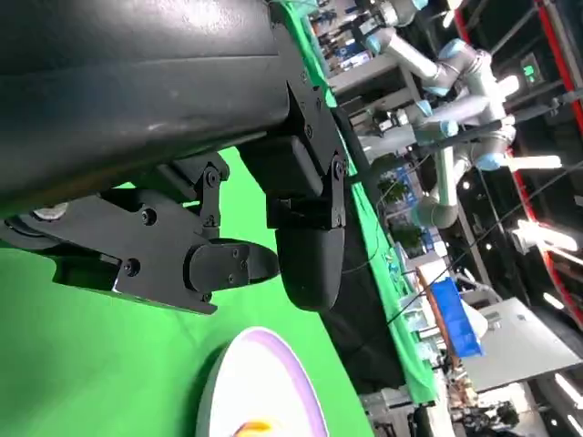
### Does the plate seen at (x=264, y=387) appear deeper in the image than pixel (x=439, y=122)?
no

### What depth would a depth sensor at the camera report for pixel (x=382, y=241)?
About 45.0 inches.

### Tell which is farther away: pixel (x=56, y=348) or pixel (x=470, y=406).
Looks like pixel (x=470, y=406).

